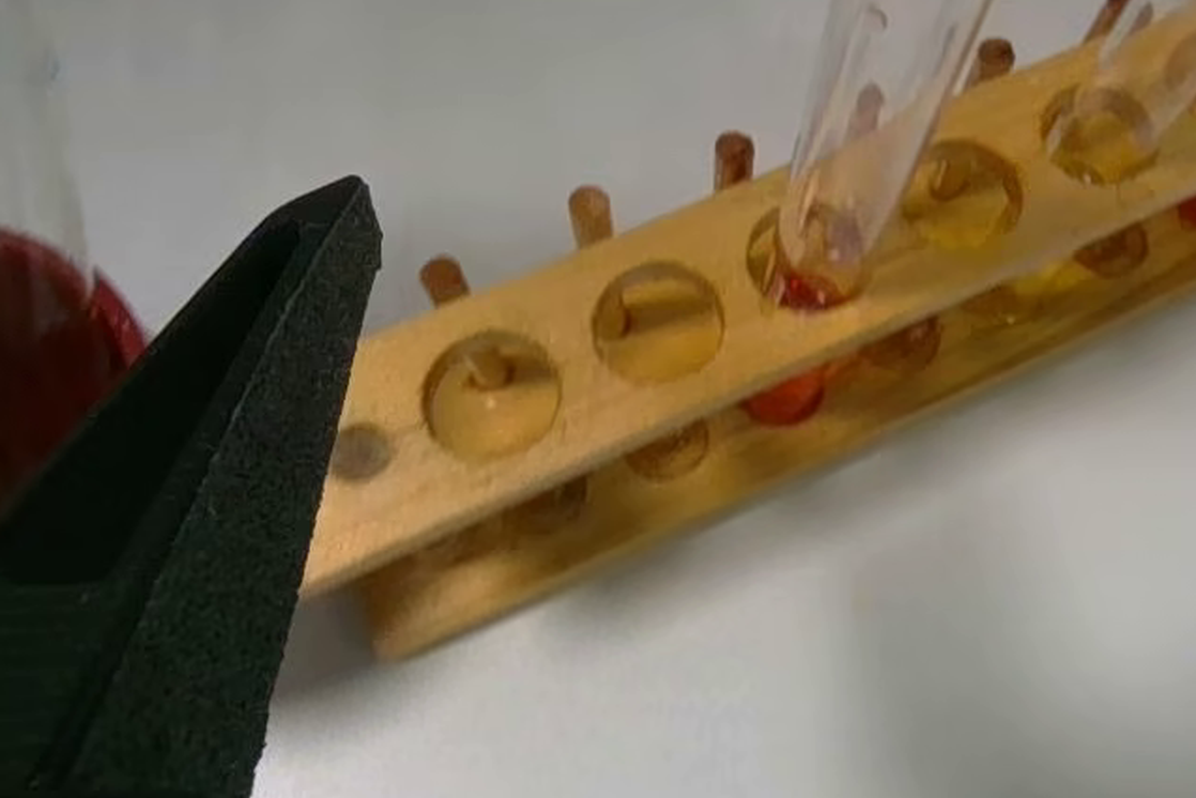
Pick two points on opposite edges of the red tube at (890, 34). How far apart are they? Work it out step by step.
Actual size ≈ 1.8 cm
Opposite edges: (829, 11), (968, 64)
Size in pixels = √((968 - 829)² + (64 - 11)²) = 149 px
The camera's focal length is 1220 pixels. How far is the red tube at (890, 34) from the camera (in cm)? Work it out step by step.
Depth = focal length · actual size / size in pixels = 1220 · 1.8 / 149 = 14.7 cm
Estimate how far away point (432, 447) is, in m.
0.197
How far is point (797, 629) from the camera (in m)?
0.271
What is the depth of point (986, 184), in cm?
22.4
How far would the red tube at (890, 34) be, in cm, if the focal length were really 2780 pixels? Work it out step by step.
Depth = focal length · actual size / size in pixels = 2780 · 1.8 / 149 = 33.6 cm
